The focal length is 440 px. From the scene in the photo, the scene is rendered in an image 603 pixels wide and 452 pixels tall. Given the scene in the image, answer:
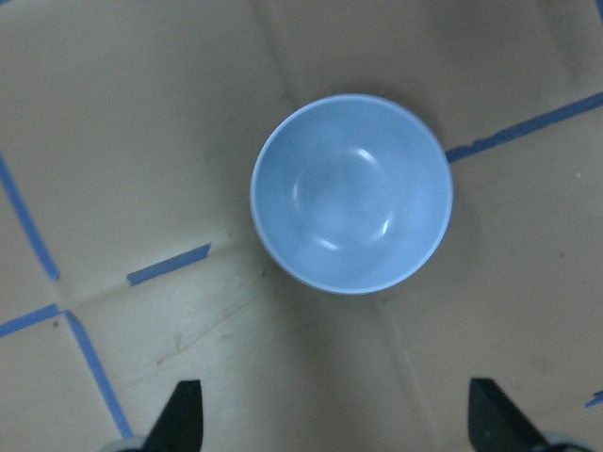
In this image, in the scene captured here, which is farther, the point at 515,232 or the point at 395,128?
the point at 515,232

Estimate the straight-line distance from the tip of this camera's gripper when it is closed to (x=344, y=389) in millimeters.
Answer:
223

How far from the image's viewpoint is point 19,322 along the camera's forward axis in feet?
1.181

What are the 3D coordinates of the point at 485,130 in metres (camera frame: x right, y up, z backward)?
(0.143, 0.075, -0.346)

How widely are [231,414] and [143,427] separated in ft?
0.248

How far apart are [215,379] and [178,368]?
3.2 centimetres

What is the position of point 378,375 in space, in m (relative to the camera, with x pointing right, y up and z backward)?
(0.061, -0.126, -0.366)

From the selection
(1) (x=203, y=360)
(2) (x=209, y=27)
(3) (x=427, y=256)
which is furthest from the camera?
(1) (x=203, y=360)

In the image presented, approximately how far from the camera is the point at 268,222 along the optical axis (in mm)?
310

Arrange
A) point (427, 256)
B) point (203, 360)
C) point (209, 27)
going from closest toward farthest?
point (427, 256), point (209, 27), point (203, 360)

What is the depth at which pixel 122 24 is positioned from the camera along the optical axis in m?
0.336

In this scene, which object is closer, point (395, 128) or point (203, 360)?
point (395, 128)

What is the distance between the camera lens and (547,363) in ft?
1.201

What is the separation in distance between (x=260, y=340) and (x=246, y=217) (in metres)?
0.104

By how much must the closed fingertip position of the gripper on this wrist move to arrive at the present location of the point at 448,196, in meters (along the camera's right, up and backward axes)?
(0.085, 0.078, -0.136)

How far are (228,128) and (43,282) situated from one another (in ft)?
0.647

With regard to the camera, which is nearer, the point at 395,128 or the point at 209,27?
the point at 395,128

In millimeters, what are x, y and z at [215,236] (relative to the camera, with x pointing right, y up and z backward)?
(-73, -9, -354)

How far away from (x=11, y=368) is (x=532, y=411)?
1.451ft

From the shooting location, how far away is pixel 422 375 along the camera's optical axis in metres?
0.367

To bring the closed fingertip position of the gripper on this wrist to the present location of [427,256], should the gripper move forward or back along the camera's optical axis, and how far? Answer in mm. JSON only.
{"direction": "forward", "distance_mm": 138}

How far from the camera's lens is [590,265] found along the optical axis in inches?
14.07

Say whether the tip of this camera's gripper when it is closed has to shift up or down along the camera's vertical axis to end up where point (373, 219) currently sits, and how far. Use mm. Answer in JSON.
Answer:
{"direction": "up", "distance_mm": 63}

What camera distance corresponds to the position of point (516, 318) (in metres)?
0.362

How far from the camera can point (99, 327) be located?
0.361 metres

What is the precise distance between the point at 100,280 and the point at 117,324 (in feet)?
0.129

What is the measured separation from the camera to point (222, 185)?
350 millimetres
